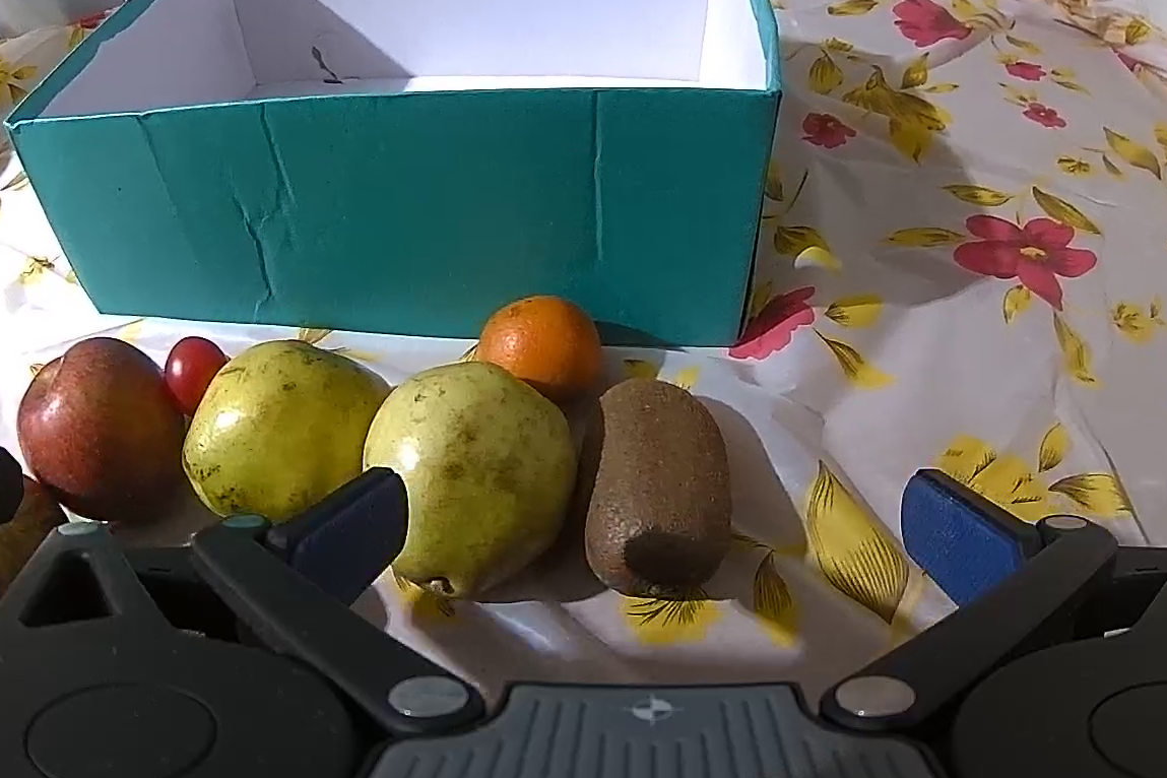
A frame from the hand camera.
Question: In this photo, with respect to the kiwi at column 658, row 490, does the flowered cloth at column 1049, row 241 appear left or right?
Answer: right

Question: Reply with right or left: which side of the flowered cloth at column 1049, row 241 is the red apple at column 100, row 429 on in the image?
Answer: left

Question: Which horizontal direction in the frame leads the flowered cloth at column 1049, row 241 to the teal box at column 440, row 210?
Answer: left

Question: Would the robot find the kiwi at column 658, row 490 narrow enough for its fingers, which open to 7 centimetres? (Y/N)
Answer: Y

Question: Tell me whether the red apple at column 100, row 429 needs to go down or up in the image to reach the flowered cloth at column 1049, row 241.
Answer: up

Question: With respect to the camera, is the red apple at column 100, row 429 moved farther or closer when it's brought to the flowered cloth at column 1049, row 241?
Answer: farther

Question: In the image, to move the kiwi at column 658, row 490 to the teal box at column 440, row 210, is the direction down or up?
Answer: up

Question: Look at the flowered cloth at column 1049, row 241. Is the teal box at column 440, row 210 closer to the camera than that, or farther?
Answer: closer

